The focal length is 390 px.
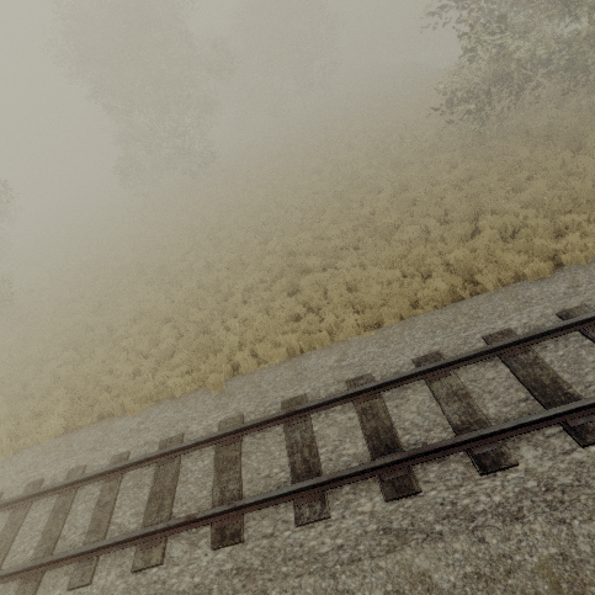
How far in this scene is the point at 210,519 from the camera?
6.68 meters

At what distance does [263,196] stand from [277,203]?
172 centimetres

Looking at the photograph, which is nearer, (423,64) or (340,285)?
(340,285)

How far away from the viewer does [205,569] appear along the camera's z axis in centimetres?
617

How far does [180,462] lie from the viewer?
7.92m

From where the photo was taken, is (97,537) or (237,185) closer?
(97,537)

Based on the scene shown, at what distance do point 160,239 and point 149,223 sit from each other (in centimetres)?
533

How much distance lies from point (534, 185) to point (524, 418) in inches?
383

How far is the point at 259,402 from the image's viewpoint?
28.3 ft

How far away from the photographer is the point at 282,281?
12.8 metres

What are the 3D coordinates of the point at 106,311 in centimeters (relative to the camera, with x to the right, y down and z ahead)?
(-844, 55, 1670)

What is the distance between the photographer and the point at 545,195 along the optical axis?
12.6 meters

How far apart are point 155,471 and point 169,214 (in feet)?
66.4

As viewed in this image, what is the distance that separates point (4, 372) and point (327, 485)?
14.3 m

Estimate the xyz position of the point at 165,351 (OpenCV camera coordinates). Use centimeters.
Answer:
(-414, 164, 1209)

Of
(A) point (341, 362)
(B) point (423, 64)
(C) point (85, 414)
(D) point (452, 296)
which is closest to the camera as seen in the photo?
(A) point (341, 362)

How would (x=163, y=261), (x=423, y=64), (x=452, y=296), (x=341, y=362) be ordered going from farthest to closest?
(x=423, y=64) → (x=163, y=261) → (x=452, y=296) → (x=341, y=362)

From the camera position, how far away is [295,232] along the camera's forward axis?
1649 cm

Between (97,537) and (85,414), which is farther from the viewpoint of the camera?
(85,414)

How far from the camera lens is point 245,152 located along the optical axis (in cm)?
3461

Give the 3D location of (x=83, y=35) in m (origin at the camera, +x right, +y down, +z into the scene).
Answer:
(-14.94, -18.29, 24.72)

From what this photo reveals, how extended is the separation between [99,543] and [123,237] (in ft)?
70.6
